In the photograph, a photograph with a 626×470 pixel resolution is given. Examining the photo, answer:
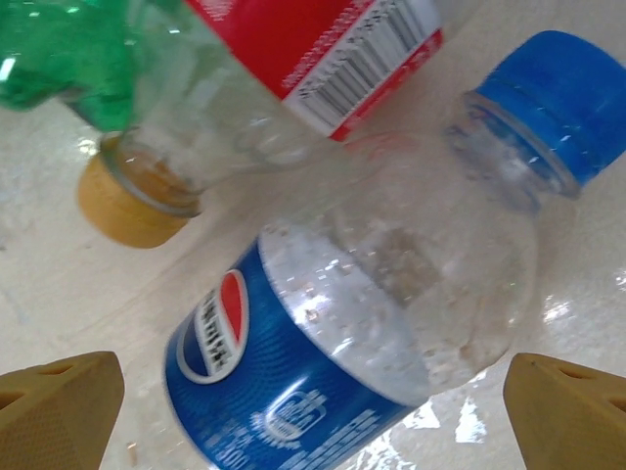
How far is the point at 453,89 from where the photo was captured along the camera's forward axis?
11.2cm

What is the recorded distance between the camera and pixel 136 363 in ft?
0.537

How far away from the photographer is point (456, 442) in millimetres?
131

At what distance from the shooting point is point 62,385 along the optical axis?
0.074 meters

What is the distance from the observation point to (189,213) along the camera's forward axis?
103 millimetres

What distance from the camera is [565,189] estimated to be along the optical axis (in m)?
0.075

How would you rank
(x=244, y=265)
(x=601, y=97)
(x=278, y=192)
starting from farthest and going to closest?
(x=278, y=192) → (x=244, y=265) → (x=601, y=97)

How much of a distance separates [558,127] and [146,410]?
181 millimetres

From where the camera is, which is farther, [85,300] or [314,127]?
[85,300]

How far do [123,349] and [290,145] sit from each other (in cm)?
13.2

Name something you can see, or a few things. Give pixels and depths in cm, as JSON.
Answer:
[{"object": "red label", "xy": [279, 39], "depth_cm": 6.0}]

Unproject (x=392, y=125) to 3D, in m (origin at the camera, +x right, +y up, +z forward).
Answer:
(0.025, 0.033, 0.118)

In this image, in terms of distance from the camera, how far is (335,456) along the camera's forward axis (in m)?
0.088

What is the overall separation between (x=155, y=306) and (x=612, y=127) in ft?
0.505

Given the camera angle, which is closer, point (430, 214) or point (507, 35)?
point (430, 214)

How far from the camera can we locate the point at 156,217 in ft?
0.326

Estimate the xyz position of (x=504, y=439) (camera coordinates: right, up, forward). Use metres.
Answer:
(0.064, -0.068, 0.126)

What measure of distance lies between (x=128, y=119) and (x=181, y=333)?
6.5cm
